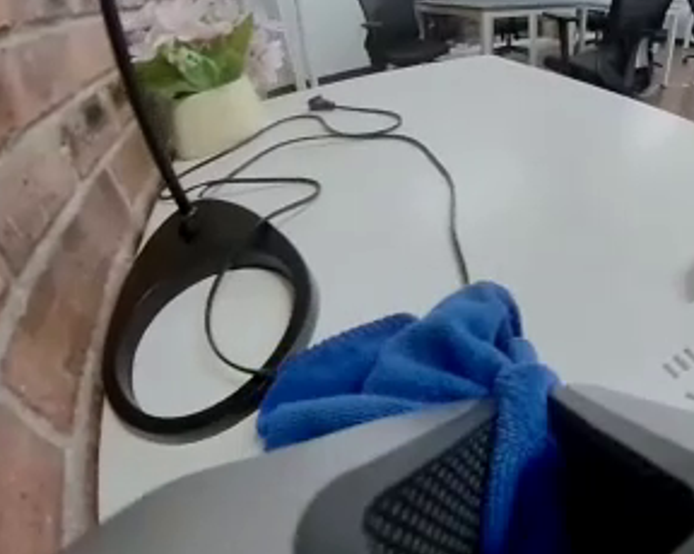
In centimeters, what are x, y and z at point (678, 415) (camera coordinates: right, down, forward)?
(7.0, 3.7, 5.9)

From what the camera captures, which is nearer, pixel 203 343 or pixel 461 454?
pixel 461 454

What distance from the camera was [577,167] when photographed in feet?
0.86

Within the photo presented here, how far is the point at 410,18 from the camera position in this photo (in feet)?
7.83

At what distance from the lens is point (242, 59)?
0.46 metres

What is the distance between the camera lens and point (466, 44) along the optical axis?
8.687 ft

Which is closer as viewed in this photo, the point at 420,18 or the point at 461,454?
the point at 461,454

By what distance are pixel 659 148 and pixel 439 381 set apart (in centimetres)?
33.8

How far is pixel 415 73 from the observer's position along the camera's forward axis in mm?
605

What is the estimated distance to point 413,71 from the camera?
0.61m

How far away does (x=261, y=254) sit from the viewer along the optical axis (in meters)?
0.27

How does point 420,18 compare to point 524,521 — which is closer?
point 524,521

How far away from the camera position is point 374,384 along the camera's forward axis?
0.13m

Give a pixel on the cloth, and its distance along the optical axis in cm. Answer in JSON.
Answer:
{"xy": [439, 367], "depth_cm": 12.2}

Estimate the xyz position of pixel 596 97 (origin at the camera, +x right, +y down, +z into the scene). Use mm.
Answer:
(318, -243, 368)

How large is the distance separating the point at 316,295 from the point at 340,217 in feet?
0.28

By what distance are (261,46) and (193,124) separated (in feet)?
0.45

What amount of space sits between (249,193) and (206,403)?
0.22 meters
